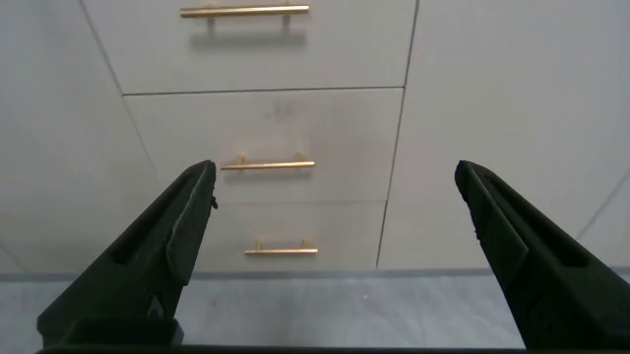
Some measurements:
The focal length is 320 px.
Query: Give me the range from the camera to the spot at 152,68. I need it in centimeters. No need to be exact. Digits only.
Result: 44
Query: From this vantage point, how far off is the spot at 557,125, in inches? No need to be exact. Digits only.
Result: 21
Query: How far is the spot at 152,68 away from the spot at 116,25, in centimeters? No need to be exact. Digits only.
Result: 6
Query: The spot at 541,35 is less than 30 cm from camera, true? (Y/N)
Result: N
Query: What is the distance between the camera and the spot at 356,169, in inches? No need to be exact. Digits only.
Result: 23
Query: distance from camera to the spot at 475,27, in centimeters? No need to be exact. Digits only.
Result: 42
